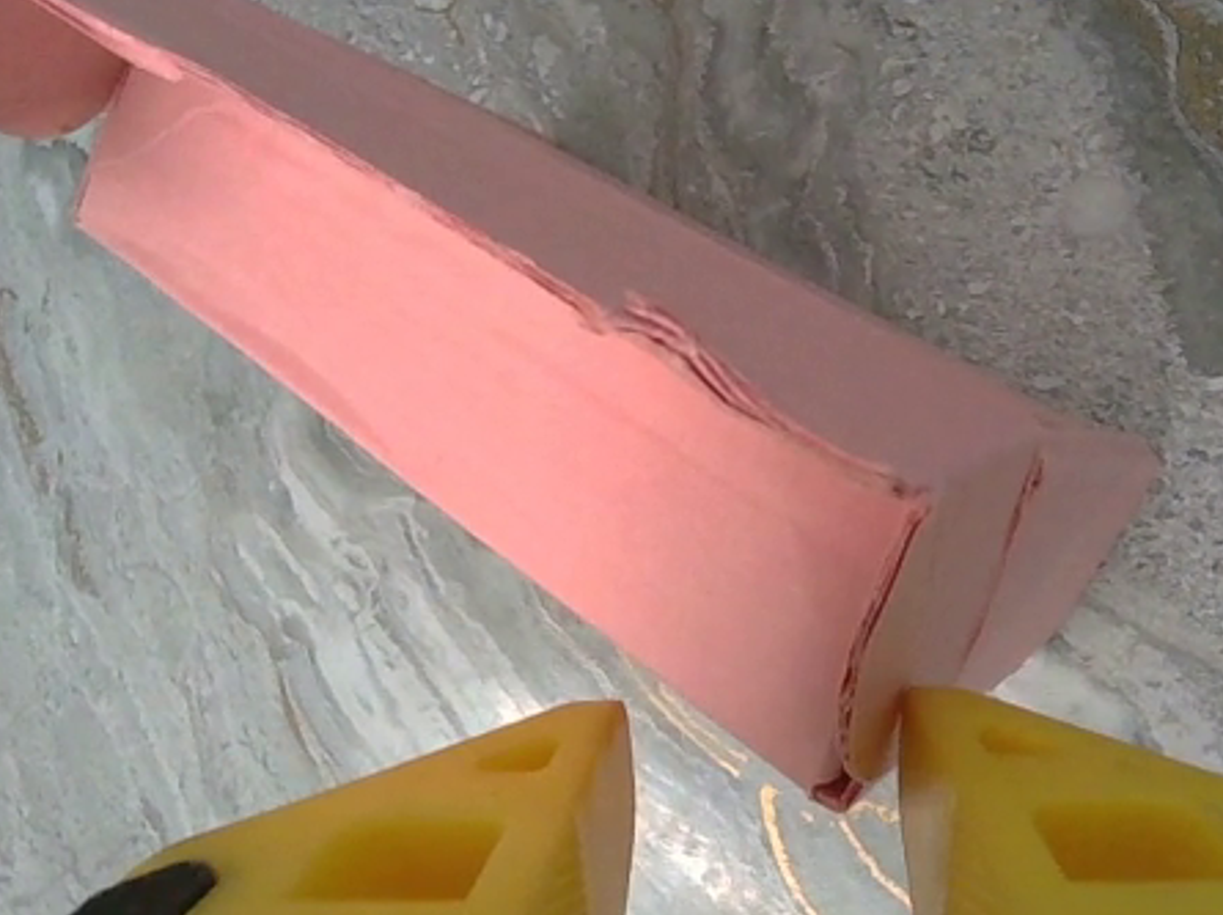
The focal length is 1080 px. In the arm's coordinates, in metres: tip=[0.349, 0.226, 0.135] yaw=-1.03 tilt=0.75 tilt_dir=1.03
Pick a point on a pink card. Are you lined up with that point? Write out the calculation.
Pink card: at (801, 509)
Spot straight below the gripper: (814, 726)
Error right in the picture ≈ 0.002 m
Error up in the picture ≈ 0.021 m
Picture right, in the arm's axes = (cos(yaw), sin(yaw)) = (cos(-1.03), sin(-1.03)) = (0.515, -0.857)
Picture up, in the arm's axes = (-sin(yaw), cos(yaw)) = (0.857, 0.515)
Move = error right × picture right + error up × picture up = 0.002 × (0.515, -0.857) + 0.021 × (0.857, 0.515) = (0.019, 0.009) m
Target = tip + move = (0.349, 0.226) + (0.019, 0.009) = (0.368, 0.235) m
Distance to move = √(0.019² + 0.009²) = 0.021 m
Lined up (within 0.02 m)? 0.021 ≥ 0.02, so no
